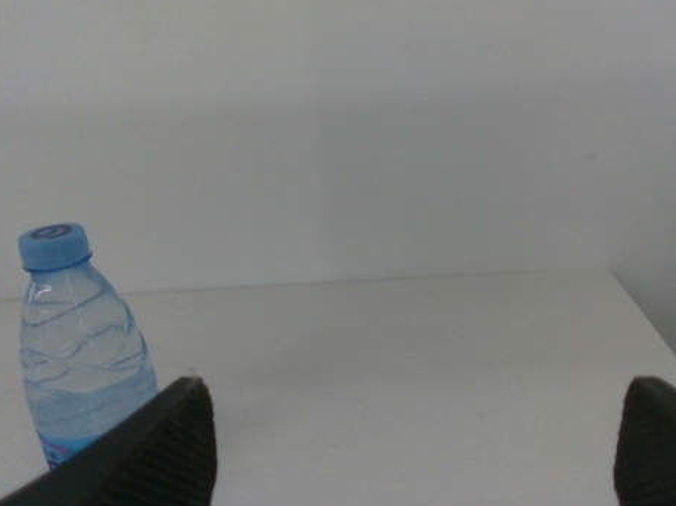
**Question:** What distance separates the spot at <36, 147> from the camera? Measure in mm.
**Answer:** 623 millimetres

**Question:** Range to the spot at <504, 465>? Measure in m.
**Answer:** 0.389 metres

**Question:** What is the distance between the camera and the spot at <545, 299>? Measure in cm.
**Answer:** 59.0 centimetres

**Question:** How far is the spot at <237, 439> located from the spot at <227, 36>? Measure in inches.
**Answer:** 13.3 inches

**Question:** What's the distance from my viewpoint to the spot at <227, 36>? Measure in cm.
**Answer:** 57.6 centimetres

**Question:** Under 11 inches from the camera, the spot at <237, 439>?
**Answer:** no

